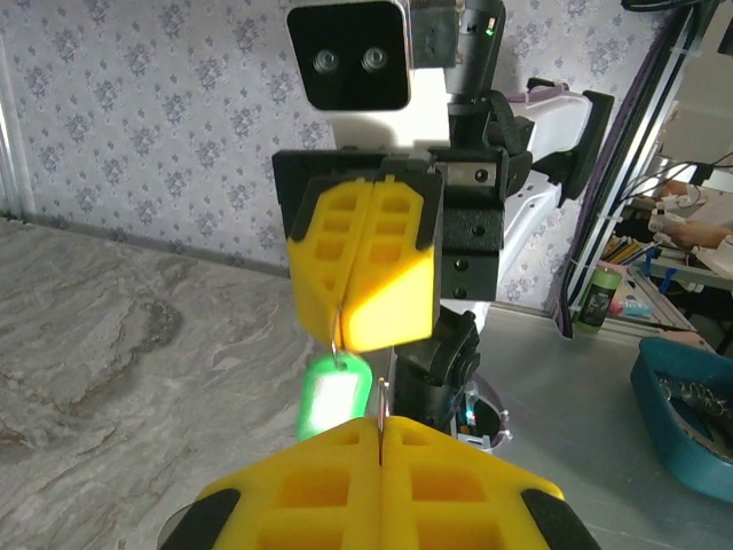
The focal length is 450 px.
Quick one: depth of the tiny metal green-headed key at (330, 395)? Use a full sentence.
The z-distance from the camera to the tiny metal green-headed key at (330, 395) is 136 mm.
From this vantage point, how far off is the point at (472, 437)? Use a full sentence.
The distance from the camera to the point at (472, 437) is 531 mm.
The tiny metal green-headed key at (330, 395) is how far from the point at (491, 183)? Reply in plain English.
Straight-line distance, the point at (491, 183) to the tiny metal green-headed key at (330, 395): 113 mm.
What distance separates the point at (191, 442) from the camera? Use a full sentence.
The camera is separated from the point at (191, 442) by 453 mm.
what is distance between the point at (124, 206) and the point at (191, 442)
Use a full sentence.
The vector from the point at (124, 206) to the point at (191, 442) has a length of 553 mm.
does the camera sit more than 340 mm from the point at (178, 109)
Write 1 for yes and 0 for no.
1
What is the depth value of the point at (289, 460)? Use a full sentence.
In this image, the depth of the point at (289, 460) is roughly 73 mm.
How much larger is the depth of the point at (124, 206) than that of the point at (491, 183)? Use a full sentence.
With the point at (491, 183) set to zero depth, the point at (124, 206) sits at 636 mm.
